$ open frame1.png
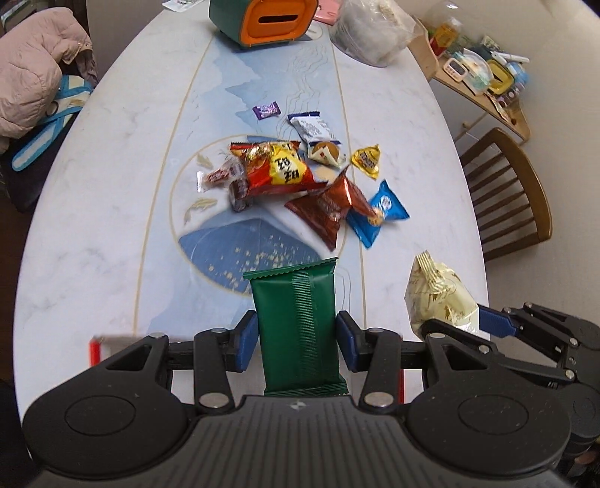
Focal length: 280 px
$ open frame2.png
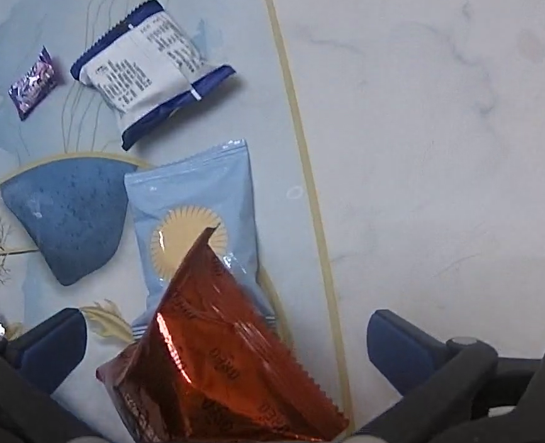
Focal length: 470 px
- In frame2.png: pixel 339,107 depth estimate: 22 cm.
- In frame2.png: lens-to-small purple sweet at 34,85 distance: 25 cm.
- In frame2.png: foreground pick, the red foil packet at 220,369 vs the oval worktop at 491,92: The red foil packet.
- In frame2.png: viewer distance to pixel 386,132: 21 cm.
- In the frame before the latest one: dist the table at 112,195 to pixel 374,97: 55 cm.
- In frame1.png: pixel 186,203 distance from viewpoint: 34 cm.
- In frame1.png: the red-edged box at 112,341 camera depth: 18 cm.
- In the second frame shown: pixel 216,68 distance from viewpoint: 22 cm.
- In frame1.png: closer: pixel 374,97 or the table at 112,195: The table at 112,195.
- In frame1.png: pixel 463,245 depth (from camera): 48 cm.
